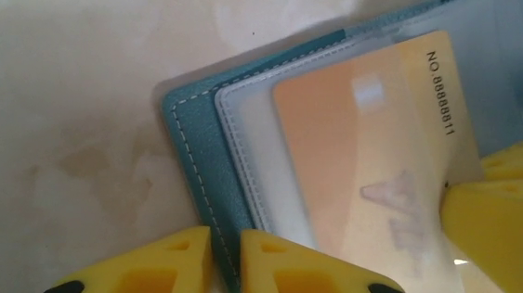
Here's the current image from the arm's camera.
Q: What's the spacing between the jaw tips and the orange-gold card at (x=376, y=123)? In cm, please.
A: 5.3
